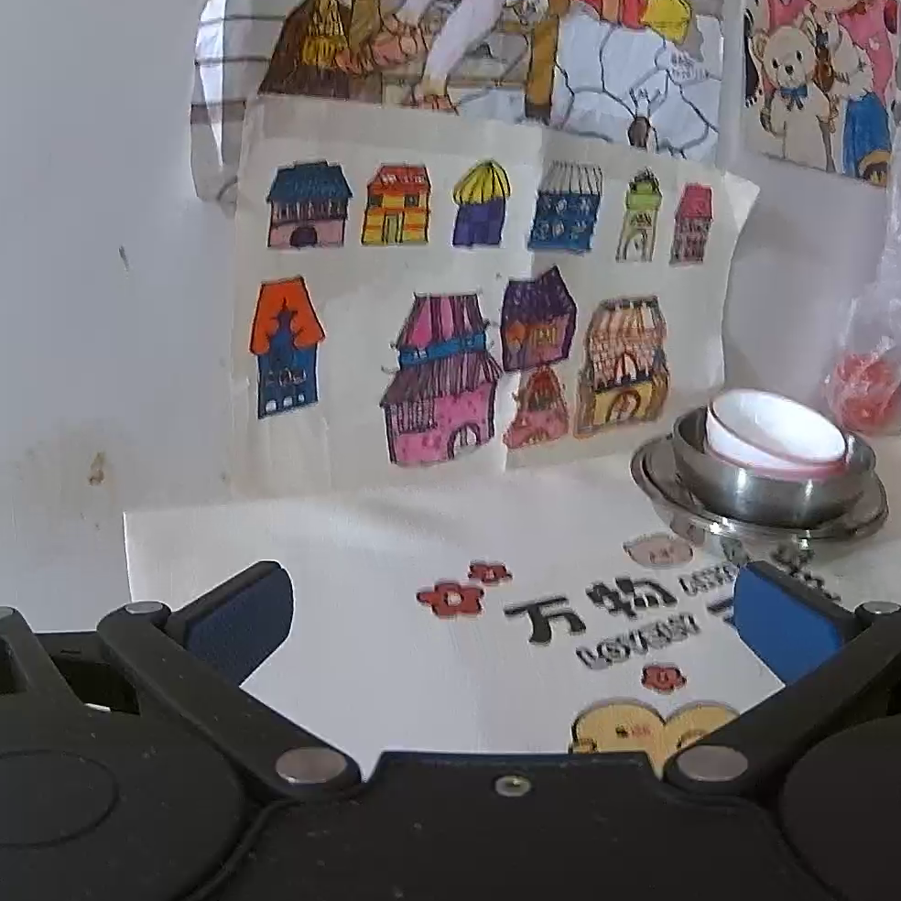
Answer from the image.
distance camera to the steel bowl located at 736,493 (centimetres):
36.2
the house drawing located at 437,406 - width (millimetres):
72
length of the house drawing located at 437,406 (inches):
4.3
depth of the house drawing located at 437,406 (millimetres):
436
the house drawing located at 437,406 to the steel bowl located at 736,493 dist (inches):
7.6
